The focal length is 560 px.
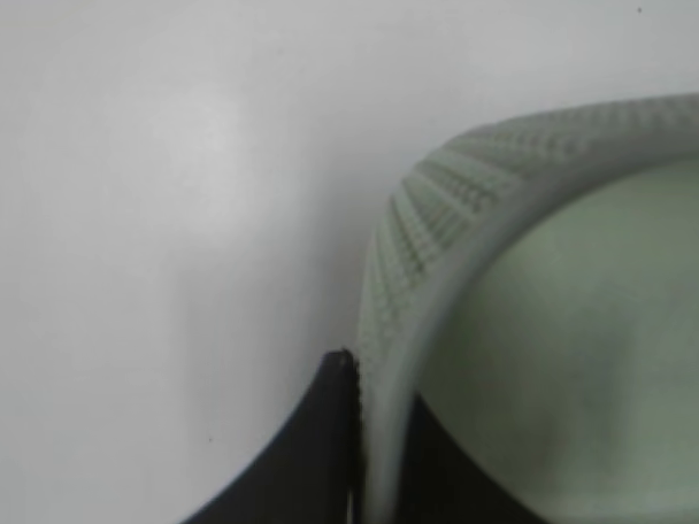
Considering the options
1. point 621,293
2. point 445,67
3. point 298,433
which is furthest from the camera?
point 445,67

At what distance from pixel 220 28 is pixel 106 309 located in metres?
0.111

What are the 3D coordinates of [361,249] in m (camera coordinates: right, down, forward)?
(0.005, -0.005, 0.216)

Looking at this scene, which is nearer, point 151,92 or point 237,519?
point 237,519

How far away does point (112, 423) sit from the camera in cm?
22.4

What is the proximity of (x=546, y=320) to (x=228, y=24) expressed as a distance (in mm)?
145

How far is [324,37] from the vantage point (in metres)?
0.199

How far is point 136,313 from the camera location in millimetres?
215

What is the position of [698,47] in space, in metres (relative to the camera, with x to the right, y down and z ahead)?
(0.129, -0.079, 0.209)

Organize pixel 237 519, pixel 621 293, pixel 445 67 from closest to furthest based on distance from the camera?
pixel 237 519 → pixel 621 293 → pixel 445 67

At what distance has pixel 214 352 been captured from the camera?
0.221 metres

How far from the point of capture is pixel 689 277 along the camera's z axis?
173mm

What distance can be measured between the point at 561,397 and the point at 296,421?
11.9 cm

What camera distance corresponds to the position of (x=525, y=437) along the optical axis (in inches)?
7.12

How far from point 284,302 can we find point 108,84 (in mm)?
100

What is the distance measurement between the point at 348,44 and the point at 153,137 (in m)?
0.077

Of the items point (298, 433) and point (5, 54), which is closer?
point (298, 433)

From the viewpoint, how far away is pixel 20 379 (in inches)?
8.52

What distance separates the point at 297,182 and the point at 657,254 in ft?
0.396

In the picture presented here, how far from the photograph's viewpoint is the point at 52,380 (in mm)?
218

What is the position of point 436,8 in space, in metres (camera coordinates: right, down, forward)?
(0.031, -0.090, 0.200)

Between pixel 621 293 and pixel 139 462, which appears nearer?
pixel 621 293

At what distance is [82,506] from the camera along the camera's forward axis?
9.07 inches
